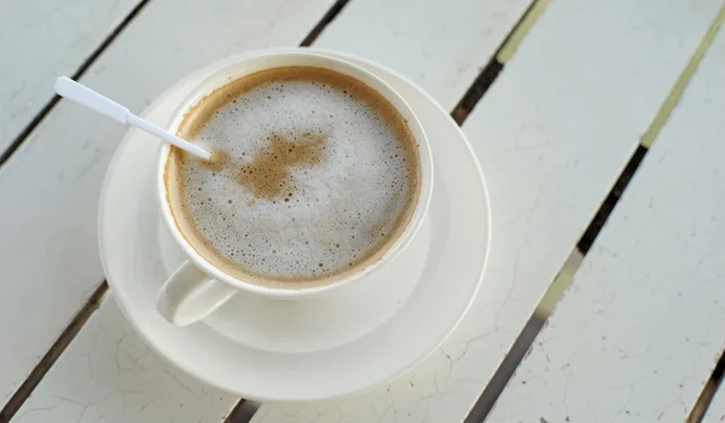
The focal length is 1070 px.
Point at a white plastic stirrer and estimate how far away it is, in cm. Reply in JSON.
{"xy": [121, 114], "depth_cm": 39.0}
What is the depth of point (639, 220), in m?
0.471
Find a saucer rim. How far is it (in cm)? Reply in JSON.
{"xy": [352, 389], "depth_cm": 40.9}
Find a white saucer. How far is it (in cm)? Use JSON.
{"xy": [320, 324], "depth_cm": 42.1}
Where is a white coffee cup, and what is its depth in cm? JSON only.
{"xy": [219, 284], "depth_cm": 39.0}
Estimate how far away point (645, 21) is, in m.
0.504
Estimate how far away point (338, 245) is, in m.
0.404
